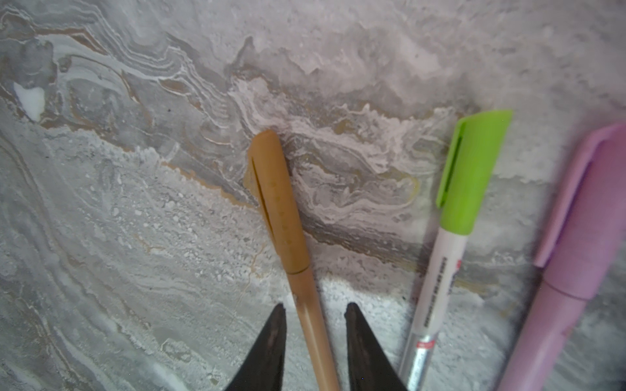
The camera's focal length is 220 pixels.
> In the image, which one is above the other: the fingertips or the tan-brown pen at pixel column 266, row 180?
the tan-brown pen at pixel column 266, row 180
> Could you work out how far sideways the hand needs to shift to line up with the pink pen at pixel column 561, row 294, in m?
0.090 m to the right
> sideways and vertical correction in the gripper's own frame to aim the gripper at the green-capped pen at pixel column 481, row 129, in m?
0.057 m to the right and 0.072 m up
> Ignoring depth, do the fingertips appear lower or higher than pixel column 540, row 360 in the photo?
higher
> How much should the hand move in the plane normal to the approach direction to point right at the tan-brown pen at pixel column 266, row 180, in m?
0.018 m to the left and 0.051 m up
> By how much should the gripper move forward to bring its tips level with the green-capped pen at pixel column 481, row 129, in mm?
12 mm
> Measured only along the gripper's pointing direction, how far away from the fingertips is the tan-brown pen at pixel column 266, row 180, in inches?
0.8 in
